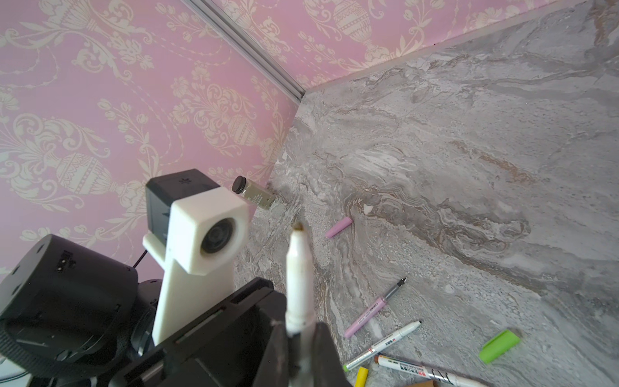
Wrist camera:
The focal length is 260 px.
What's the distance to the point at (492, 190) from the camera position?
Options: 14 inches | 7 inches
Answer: 14 inches
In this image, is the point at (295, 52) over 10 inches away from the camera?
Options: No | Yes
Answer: Yes
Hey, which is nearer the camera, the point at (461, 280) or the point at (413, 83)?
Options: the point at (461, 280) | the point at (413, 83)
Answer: the point at (461, 280)
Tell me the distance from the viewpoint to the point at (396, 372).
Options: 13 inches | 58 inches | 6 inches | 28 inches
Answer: 13 inches
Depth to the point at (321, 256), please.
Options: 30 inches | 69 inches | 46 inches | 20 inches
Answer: 20 inches
